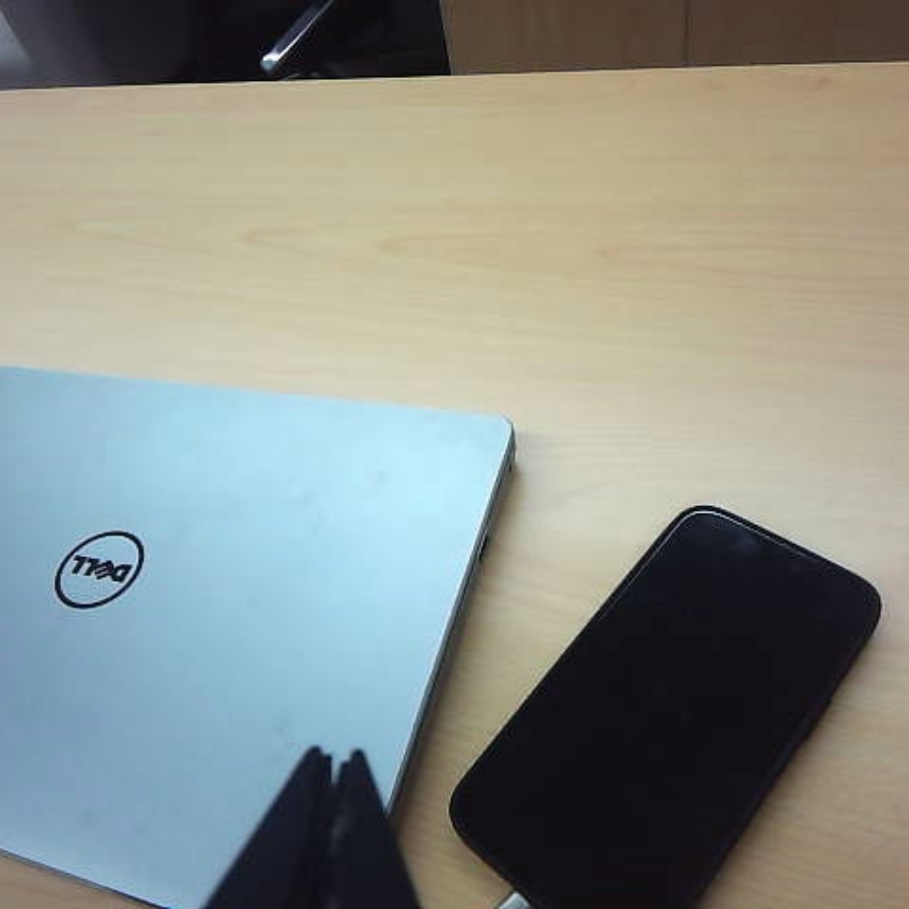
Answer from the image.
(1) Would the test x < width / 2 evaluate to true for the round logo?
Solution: yes
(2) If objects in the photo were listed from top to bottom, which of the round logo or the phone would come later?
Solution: the phone
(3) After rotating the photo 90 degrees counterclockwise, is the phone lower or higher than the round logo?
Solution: higher
